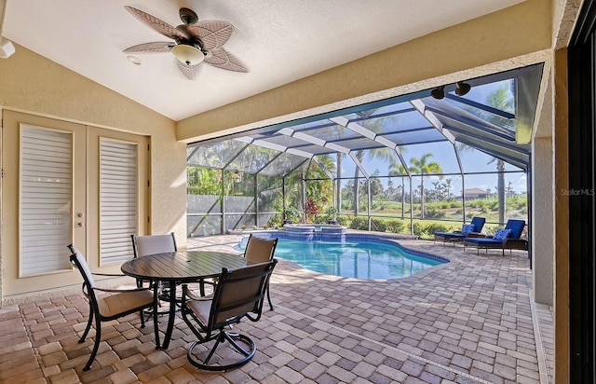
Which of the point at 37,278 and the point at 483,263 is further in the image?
the point at 483,263

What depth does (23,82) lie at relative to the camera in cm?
395

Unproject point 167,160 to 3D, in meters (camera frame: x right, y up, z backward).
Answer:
(-2.61, 0.62, -5.61)

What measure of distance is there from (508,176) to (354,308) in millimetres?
8994

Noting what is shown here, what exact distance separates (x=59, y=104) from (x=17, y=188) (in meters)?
1.36

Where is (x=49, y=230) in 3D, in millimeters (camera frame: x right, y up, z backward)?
(-3809, -593, -4309)

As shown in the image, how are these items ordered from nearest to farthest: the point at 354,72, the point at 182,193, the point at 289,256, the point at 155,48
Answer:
the point at 155,48 < the point at 354,72 < the point at 182,193 < the point at 289,256

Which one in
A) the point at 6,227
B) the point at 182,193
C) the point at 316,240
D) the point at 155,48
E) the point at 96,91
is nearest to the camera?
the point at 155,48

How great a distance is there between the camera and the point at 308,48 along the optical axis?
3105 millimetres

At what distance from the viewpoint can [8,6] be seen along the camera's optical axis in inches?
122

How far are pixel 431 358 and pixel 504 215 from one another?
9.37m

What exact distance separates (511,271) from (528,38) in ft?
17.5

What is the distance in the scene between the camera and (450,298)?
4.23m

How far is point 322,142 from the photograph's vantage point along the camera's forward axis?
1068cm

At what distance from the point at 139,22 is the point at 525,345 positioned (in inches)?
209

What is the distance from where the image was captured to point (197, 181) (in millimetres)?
11102

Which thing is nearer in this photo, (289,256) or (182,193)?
(182,193)

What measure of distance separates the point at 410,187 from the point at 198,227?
873 cm

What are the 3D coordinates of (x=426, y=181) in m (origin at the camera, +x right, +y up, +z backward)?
(5.19, 0.43, -11.38)

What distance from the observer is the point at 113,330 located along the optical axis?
3170 millimetres

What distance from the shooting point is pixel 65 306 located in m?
3.91

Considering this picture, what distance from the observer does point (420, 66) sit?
2.76m

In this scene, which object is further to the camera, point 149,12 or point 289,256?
point 289,256
